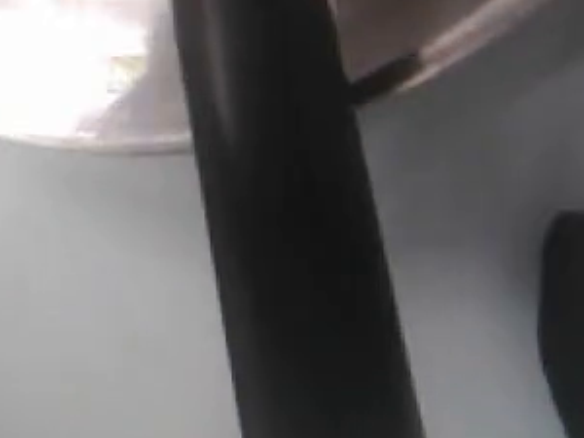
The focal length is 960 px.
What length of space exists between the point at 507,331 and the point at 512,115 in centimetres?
3.4

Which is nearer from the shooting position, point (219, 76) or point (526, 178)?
point (219, 76)

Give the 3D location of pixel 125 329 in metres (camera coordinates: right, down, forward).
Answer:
(-0.033, 0.022, 0.193)

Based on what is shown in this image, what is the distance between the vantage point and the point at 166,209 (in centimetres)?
17.5

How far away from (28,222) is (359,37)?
93 millimetres

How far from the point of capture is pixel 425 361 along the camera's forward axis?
15.9cm

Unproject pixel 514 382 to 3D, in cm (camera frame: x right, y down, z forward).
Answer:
(3.3, 2.4, 15.3)

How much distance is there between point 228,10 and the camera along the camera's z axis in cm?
9.9

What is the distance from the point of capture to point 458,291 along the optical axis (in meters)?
0.151

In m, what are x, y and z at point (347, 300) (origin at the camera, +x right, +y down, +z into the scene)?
(0.006, 0.008, 0.104)

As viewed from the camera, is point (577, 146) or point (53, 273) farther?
point (53, 273)

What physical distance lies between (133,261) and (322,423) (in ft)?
0.285

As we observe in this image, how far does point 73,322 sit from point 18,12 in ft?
0.222

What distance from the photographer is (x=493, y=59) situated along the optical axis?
0.134 metres

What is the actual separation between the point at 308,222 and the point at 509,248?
0.170 ft

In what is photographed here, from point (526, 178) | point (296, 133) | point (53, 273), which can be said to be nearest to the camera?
point (296, 133)

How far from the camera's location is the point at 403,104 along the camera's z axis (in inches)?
5.65

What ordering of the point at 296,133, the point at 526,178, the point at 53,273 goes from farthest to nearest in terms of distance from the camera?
the point at 53,273 → the point at 526,178 → the point at 296,133

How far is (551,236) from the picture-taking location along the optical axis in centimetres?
12.9

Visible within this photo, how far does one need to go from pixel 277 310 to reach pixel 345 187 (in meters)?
0.015

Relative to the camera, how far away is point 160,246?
180 mm

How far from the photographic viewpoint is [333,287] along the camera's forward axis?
0.103 m
